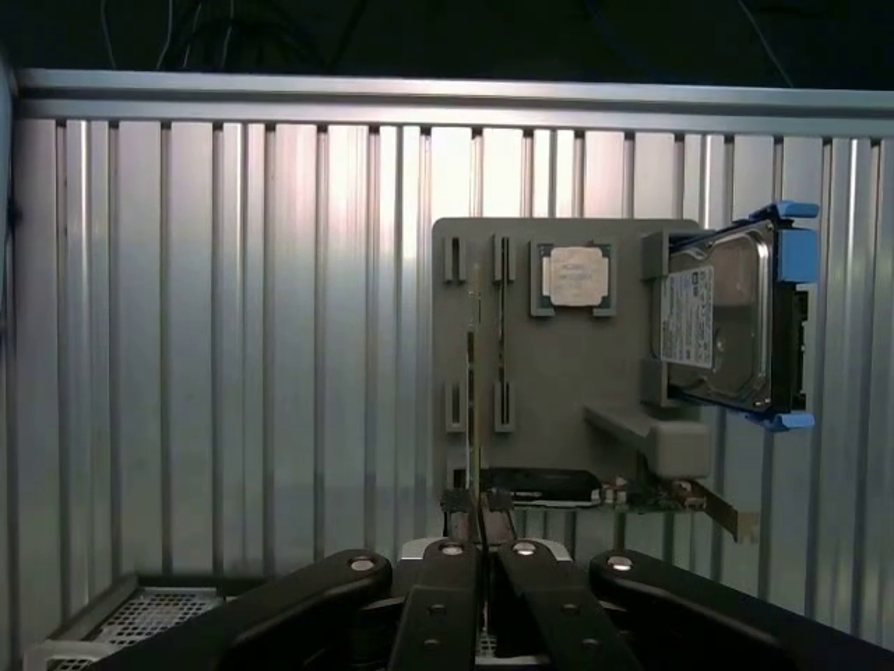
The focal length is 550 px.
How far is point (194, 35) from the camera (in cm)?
123.6
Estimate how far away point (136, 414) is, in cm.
42.5
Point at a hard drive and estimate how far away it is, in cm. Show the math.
Location: (731, 306)
Endpoints: (726, 406), (741, 221)
Apparent size = sqrt((741 - 726)^2 + (406 - 221)^2) = 186 px
True size: about 10.6 cm
Distance from the camera = focal length * true size / apparent size = 550 * 10.6 / 186 = 31.3 cm
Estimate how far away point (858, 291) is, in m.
0.441
